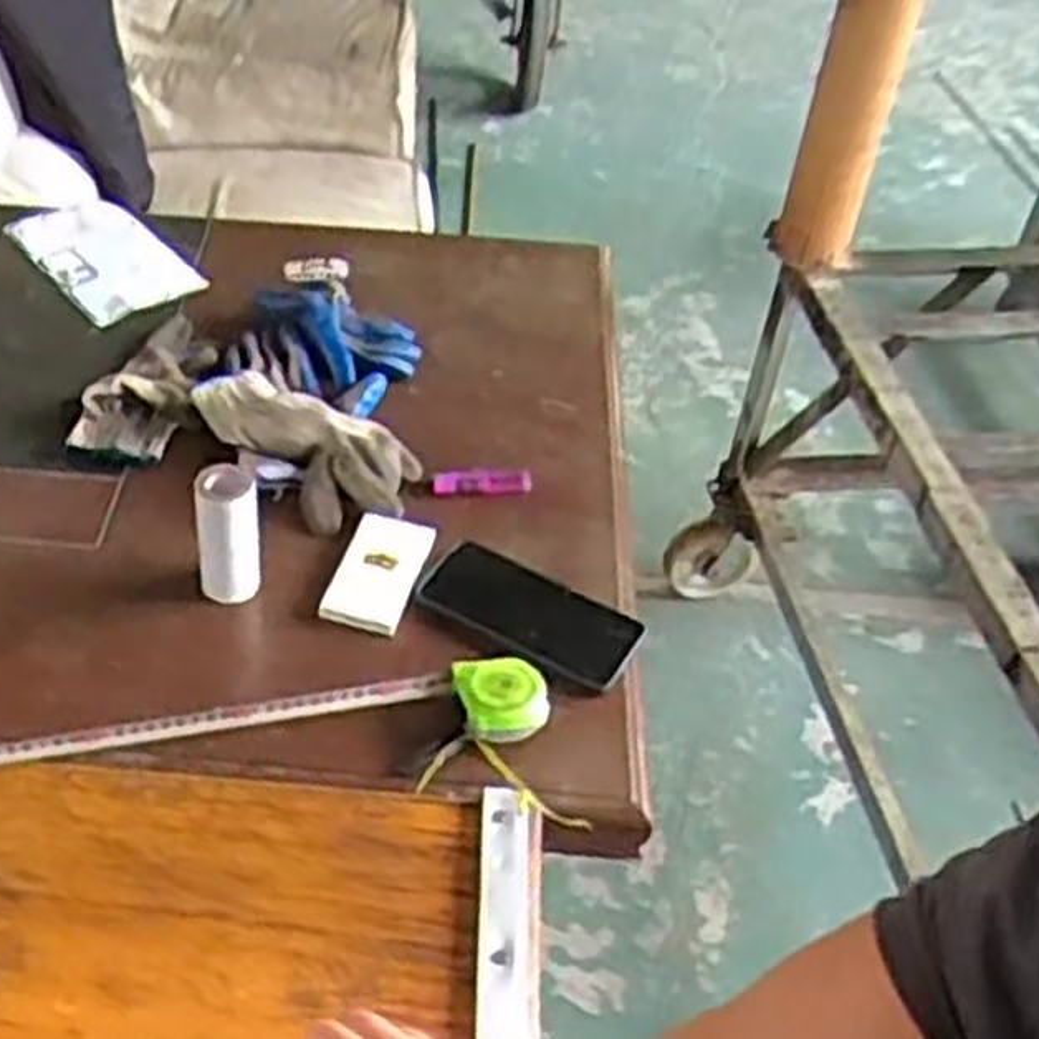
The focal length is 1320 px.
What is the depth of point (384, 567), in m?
0.967
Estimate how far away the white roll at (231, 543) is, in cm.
93.9
